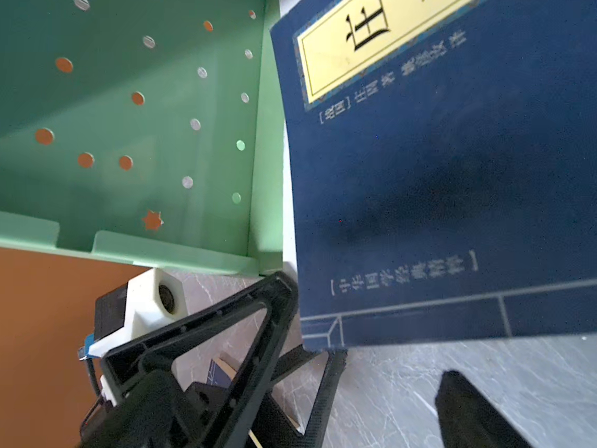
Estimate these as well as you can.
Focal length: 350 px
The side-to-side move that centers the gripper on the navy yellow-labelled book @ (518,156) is 54mm right.
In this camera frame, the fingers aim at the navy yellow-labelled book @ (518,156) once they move up.
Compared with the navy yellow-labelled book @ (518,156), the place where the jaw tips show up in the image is lower.
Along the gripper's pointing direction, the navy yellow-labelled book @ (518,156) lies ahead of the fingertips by 22mm.
